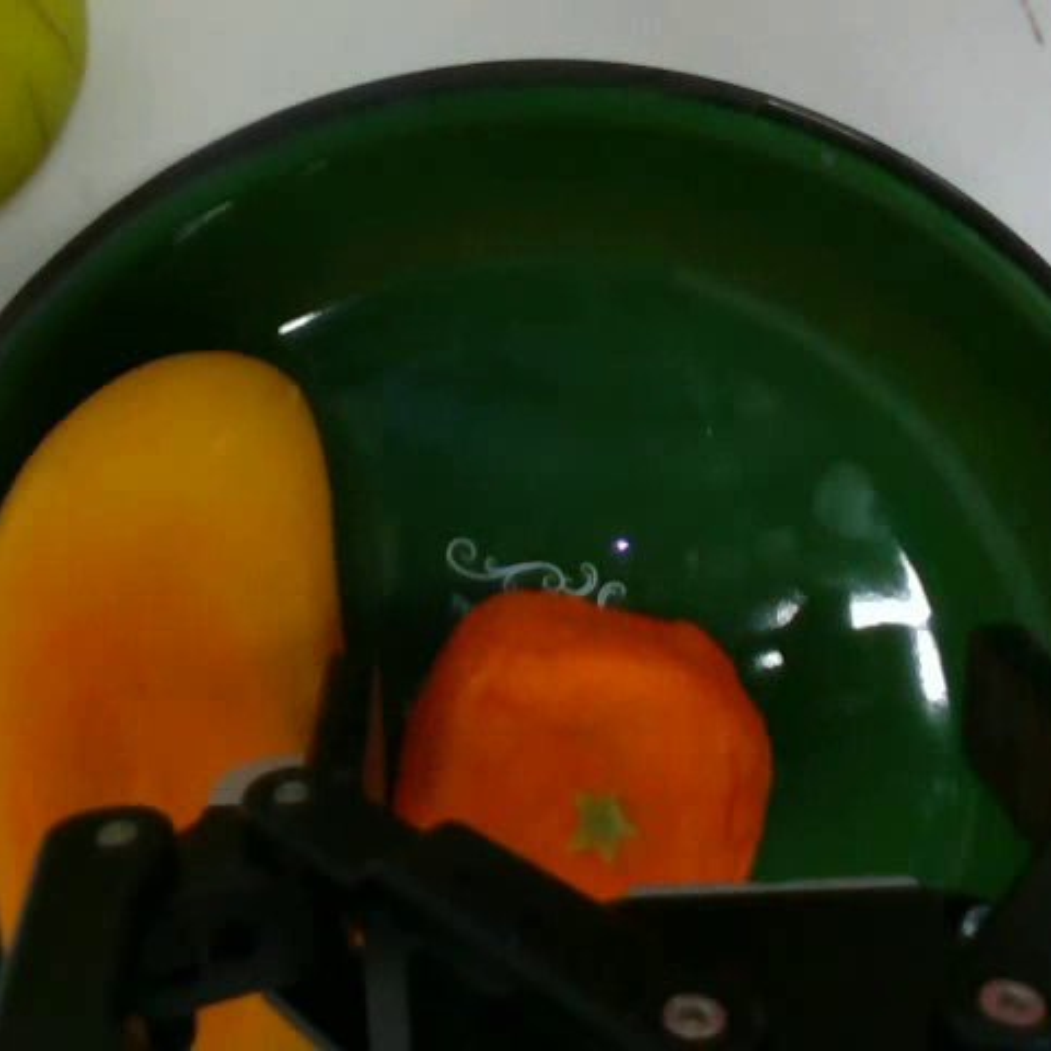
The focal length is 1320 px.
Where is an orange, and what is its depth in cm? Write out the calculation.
Position in the image: (585, 754)
Edges: (415, 706), (768, 792)
Apparent size = sqrt((768 - 415)**2 + (792 - 706)**2) = 363 px
Physical size ~ 5.2 cm
Distance from the camera = focal length * physical size / apparent size = 1320 * 5.2 / 363 = 18.9 cm
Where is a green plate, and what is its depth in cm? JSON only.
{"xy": [979, 287], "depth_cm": 20.9}
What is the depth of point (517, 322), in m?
0.231
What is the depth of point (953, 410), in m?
0.222
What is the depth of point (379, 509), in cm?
23.5
